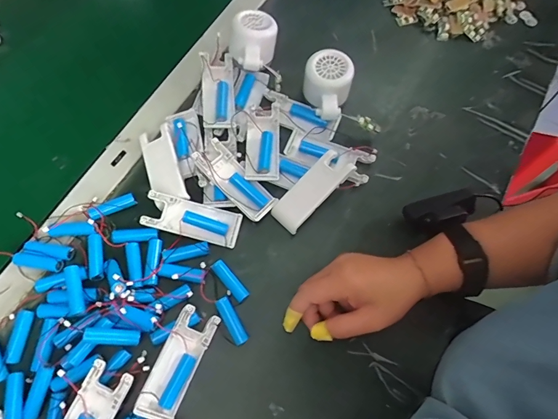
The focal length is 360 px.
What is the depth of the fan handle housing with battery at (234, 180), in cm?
42.1
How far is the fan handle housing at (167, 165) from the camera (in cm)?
42.7
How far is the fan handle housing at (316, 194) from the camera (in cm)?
42.1
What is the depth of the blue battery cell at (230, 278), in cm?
39.6
